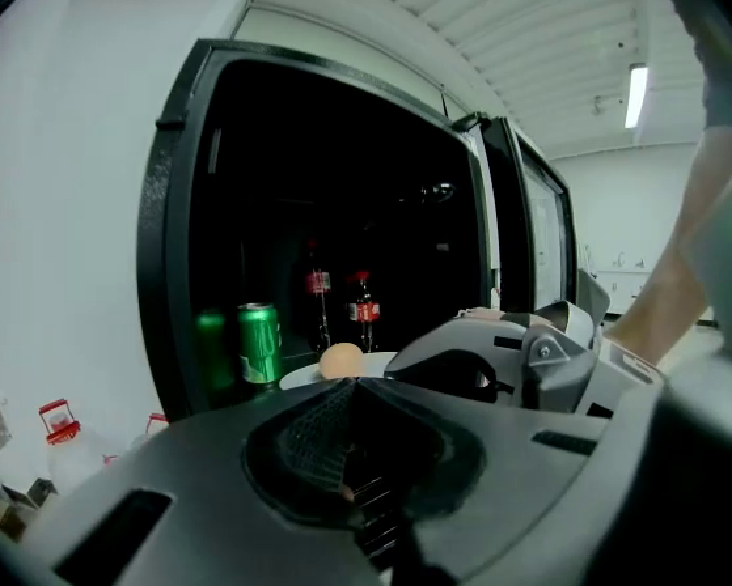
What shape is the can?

cylindrical

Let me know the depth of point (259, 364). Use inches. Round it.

10in.

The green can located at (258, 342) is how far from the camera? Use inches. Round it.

10in.

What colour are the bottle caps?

red

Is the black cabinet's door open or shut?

open

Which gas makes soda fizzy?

carbon dioxide

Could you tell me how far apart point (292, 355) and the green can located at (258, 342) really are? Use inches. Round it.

8in.

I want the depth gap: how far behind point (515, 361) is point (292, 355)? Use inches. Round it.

13in.

